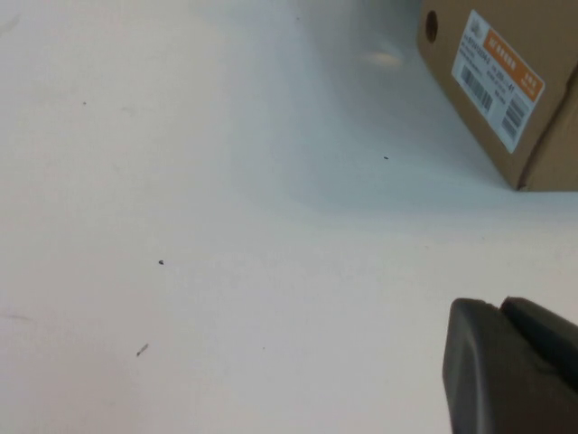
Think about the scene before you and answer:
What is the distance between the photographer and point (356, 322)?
260mm

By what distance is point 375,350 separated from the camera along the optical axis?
0.818 ft

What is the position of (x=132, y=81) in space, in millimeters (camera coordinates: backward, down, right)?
(-393, -105, -109)

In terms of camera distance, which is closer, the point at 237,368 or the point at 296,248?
the point at 237,368

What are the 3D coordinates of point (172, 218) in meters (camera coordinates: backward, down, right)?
(-0.296, -0.006, -0.061)

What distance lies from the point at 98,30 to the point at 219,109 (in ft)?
0.472

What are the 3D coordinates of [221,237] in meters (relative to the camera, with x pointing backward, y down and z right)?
(-0.291, 0.004, -0.034)

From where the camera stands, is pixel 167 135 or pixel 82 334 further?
pixel 167 135

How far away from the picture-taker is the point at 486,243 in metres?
0.312

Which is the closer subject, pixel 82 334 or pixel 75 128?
pixel 82 334

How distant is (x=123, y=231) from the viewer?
0.285 meters

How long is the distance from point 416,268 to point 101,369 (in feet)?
0.535

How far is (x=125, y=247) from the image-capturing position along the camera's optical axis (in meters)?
0.277

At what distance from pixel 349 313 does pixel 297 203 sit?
8.1cm

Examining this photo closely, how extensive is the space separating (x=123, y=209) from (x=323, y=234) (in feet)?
0.360

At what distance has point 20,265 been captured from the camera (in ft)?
0.856

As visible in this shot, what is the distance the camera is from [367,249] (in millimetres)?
297

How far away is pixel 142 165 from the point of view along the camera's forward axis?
0.326 m

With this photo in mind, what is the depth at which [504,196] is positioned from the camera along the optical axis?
34.6 centimetres

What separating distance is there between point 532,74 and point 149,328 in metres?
0.261

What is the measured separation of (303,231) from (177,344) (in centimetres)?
9.8

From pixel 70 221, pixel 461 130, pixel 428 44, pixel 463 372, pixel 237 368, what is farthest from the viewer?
pixel 428 44

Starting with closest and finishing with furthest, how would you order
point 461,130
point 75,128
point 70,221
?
point 70,221 → point 75,128 → point 461,130
